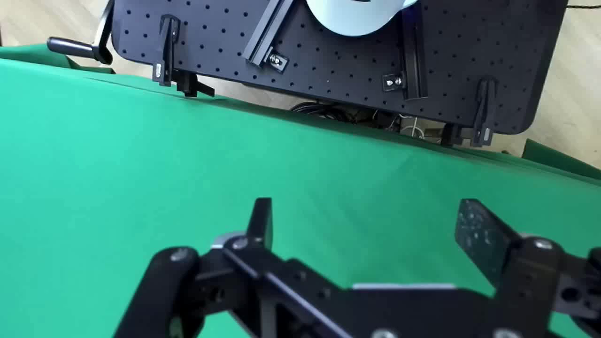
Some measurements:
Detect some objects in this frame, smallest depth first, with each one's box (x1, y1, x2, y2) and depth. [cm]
black clamp: [242, 0, 294, 73], 51.9 cm
black perforated board: [112, 0, 567, 134], 53.2 cm
black clamp: [152, 15, 215, 97], 53.3 cm
black clamp: [441, 77, 498, 147], 53.6 cm
black clamp: [46, 0, 114, 65], 55.4 cm

